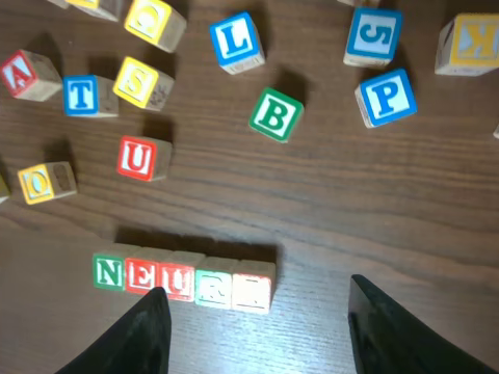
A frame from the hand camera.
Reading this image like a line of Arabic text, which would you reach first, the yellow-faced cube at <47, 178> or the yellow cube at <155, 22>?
the yellow cube
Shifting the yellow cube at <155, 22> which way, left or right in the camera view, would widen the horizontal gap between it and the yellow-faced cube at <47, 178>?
right
